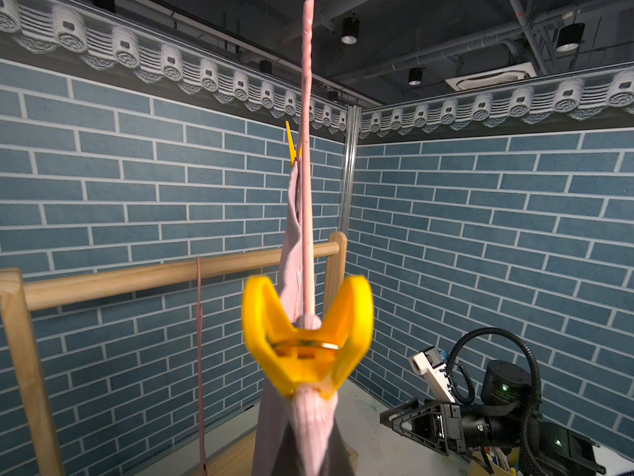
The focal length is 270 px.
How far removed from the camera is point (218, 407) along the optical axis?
0.797 meters

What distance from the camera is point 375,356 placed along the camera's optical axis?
1.004 metres

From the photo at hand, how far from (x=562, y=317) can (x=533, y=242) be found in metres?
0.171

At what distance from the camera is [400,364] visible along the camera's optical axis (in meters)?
0.927

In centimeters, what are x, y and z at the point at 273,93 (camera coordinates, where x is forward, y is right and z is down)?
(73.4, -12.0, -35.9)

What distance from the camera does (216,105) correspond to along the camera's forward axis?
0.636 metres

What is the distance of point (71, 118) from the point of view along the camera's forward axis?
468 mm

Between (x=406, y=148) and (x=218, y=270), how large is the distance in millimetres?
691

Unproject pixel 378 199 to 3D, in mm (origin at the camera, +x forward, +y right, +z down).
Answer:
(939, 212, -121)

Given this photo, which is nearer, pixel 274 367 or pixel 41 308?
pixel 274 367

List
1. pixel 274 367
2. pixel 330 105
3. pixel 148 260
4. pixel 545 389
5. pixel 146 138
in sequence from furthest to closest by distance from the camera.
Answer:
1. pixel 330 105
2. pixel 545 389
3. pixel 148 260
4. pixel 146 138
5. pixel 274 367

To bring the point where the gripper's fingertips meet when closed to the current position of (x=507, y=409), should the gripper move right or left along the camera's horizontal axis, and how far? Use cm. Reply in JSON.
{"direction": "right", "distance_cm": 28.2}

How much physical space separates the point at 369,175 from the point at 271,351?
934 millimetres

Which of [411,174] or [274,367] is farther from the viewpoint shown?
[411,174]

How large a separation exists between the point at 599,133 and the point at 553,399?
1.851 feet

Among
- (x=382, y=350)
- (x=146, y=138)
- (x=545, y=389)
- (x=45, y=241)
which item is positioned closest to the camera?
(x=45, y=241)

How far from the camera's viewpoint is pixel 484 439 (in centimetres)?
40.0

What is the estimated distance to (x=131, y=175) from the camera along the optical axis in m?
0.542

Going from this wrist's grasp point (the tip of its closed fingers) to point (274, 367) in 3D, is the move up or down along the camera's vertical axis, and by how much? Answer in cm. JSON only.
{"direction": "up", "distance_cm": 2.3}

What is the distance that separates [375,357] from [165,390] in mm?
708

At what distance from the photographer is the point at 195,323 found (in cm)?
69.7

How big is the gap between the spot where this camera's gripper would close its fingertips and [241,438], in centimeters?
83.4

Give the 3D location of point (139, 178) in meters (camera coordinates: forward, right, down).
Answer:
(0.552, -0.371, -0.114)

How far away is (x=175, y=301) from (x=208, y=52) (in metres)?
0.547

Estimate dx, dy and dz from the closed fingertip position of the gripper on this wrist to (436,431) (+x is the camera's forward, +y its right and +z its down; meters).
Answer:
(0.297, 0.183, 0.217)

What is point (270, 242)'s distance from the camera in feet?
2.684

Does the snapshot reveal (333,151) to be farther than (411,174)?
Yes
